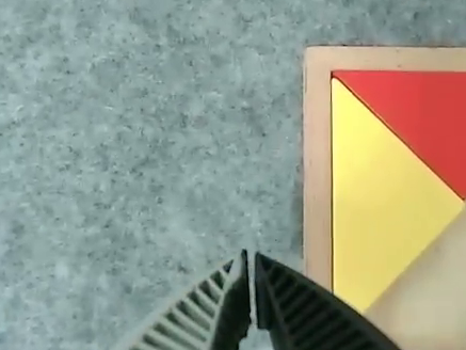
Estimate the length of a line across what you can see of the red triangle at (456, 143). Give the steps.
Actual size ≈ 4.5 cm
Edges: (456, 191), (458, 72)
Size in pixels = √((458 − 456)² + (191 − 72)²) = 119 px
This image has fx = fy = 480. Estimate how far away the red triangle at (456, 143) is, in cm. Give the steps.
Distance = focal length × actual size ÷ size in pixels = 480 × 4.5 ÷ 119 = 18.2 cm
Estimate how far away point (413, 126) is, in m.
0.179
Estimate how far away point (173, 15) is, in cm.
19.2
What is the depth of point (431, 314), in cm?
17.8
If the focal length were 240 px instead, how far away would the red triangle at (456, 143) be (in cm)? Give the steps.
Distance = focal length × actual size ÷ size in pixels = 240 × 4.5 ÷ 119 = 9.1 cm
